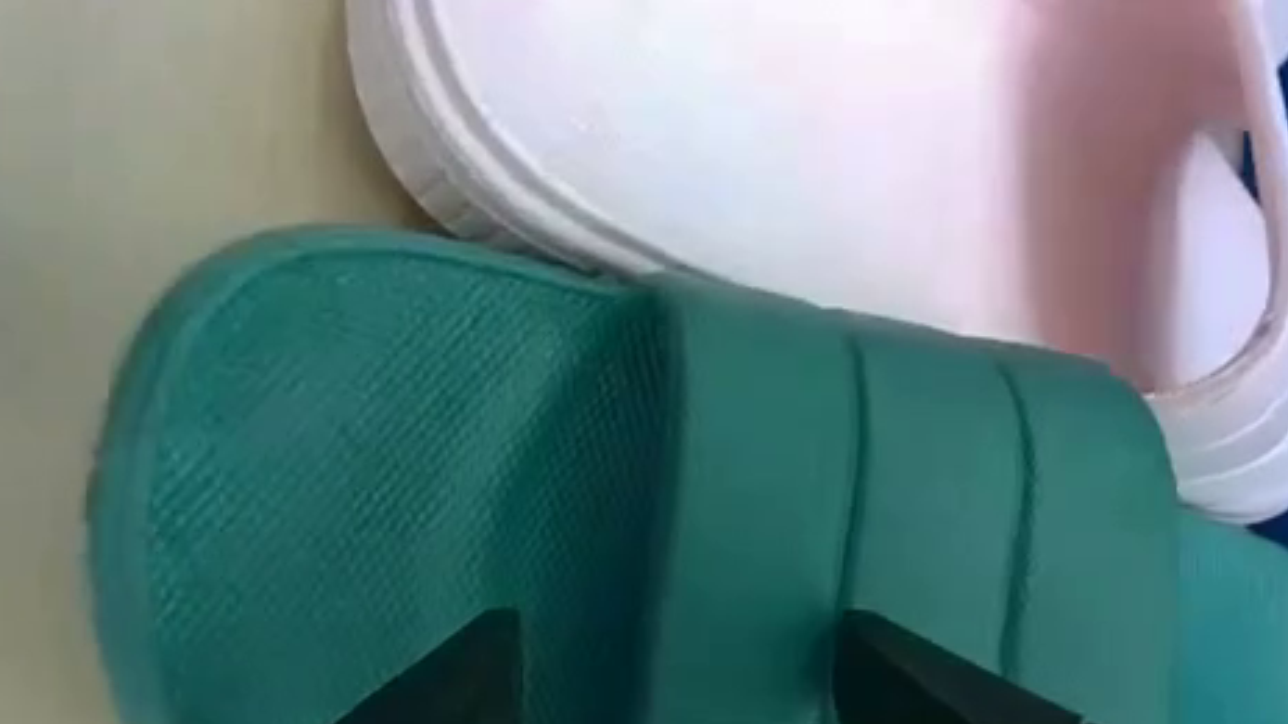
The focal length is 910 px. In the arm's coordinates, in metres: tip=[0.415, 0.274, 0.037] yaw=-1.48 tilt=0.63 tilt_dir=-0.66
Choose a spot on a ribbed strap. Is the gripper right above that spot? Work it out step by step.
Ribbed strap: pixel (899, 499)
Going straight down, the gripper lands at: (702, 651)
Error right in the picture ≈ 0.021 m
Error up in the picture ≈ 0.018 m
Picture right, in the arm's axes = (cos(yaw), sin(yaw)) = (cos(-1.48), sin(-1.48)) = (0.091, -0.996)
Picture up, in the arm's axes = (-sin(yaw), cos(yaw)) = (0.996, 0.091)
Move = error right × picture right + error up × picture up = 0.021 × (0.091, -0.996) + 0.018 × (0.996, 0.091) = (0.020, -0.019) m
New position = tip + move = (0.415, 0.274) + (0.020, -0.019) = (0.435, 0.255) m
Length of the move = √(0.020² + (-0.019)²) = 0.028 m
Lined up (within 0.02 m)? 0.028 ≥ 0.02, so no
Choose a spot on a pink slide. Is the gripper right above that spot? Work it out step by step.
Pink slide: pixel (844, 165)
Going straight down, the gripper lands at: (702, 651)
Error right in the picture ≈ 0.046 m
Error up in the picture ≈ 0.081 m
Picture right, in the arm's axes = (cos(yaw), sin(yaw)) = (cos(-1.48), sin(-1.48)) = (0.091, -0.996)
Picture up, in the arm's axes = (-sin(yaw), cos(yaw)) = (0.996, 0.091)
Move = error right × picture right + error up × picture up = 0.046 × (0.091, -0.996) + 0.081 × (0.996, 0.091) = (0.085, -0.038) m
New position = tip + move = (0.415, 0.274) + (0.085, -0.038) = (0.500, 0.236) m
Length of the move = √(0.085² + (-0.038)²) = 0.093 m
Lined up (within 0.02 m)? 0.093 ≥ 0.02, so no
